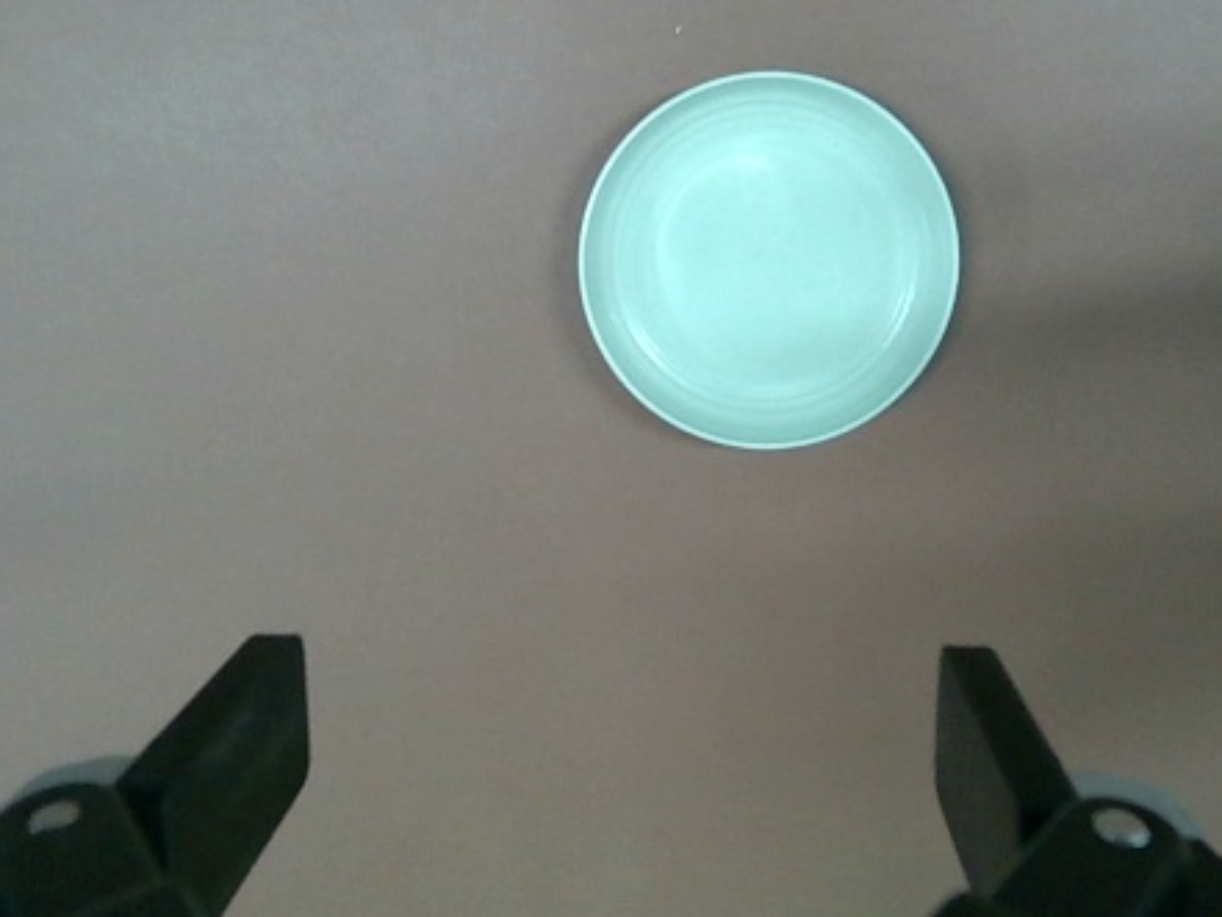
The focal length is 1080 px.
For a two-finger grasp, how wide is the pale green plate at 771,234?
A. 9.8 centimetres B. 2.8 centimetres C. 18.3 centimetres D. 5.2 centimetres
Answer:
C
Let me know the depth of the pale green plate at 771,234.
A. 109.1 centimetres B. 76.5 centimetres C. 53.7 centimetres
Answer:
C
